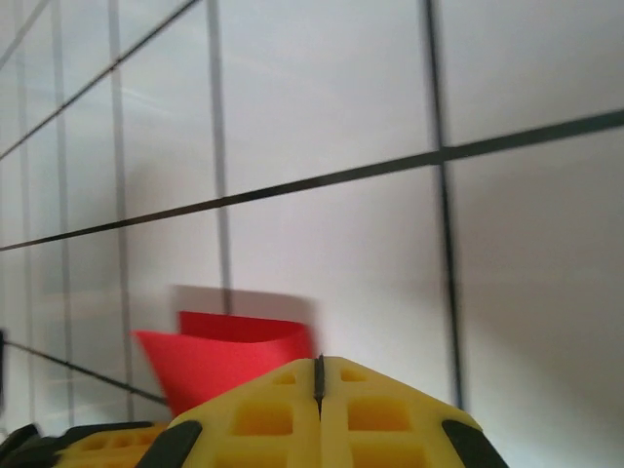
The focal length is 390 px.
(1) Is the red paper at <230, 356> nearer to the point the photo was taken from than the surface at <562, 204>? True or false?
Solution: False
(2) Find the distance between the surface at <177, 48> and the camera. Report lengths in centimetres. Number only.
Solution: 19.4
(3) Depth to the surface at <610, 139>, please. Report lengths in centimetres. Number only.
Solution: 8.4
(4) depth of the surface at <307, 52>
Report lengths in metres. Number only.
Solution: 0.139
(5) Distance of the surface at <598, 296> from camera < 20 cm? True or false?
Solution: True
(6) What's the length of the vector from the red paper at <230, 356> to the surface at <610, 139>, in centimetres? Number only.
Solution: 14.0
